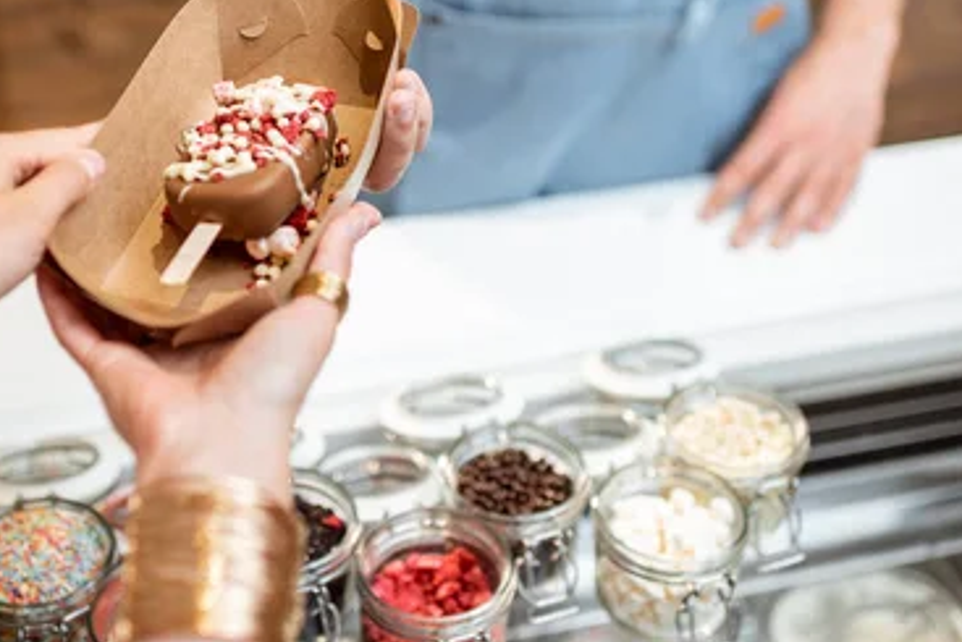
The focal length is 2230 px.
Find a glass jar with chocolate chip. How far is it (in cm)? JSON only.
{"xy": [323, 575], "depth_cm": 96.0}
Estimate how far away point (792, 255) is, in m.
1.165
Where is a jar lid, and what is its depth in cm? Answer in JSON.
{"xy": [56, 470], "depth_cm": 103.2}
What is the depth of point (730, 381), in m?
1.084
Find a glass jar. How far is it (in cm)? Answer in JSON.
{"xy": [672, 577], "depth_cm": 96.9}
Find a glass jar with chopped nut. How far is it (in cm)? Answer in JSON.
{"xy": [748, 459], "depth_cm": 102.7}
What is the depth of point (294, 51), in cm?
106.1
